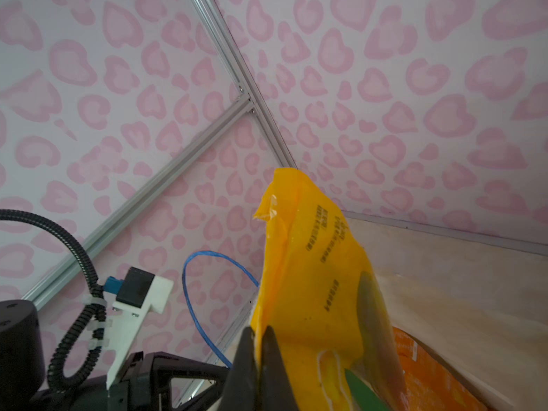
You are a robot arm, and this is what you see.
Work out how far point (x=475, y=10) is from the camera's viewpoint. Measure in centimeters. 31.7 cm
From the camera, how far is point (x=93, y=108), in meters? 0.420 m
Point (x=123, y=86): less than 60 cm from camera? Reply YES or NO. YES
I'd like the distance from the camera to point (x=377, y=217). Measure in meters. 0.664 m
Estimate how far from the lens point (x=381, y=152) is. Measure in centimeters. 53.3 cm
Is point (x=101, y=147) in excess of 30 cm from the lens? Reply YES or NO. YES
